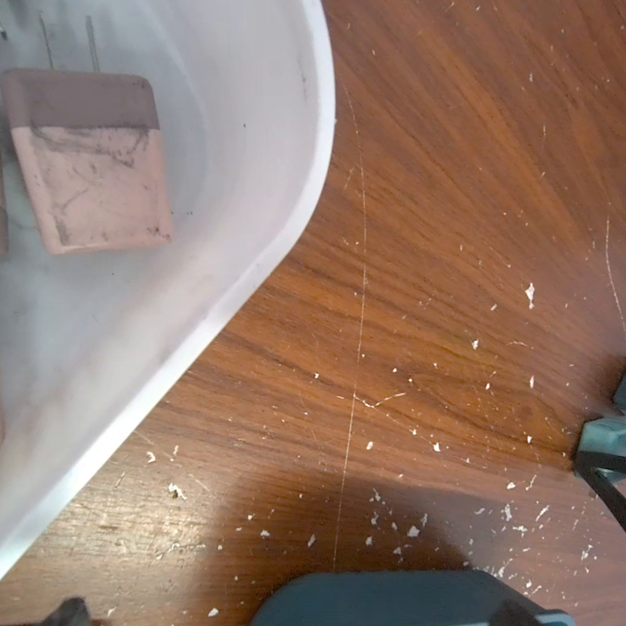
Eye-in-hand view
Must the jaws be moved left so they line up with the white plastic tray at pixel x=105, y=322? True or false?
true

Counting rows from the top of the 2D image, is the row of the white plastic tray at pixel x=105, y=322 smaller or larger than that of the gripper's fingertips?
smaller

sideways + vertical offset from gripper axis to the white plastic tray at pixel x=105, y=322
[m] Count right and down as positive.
(-0.068, -0.032)

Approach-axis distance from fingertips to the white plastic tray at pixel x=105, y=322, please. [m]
0.081

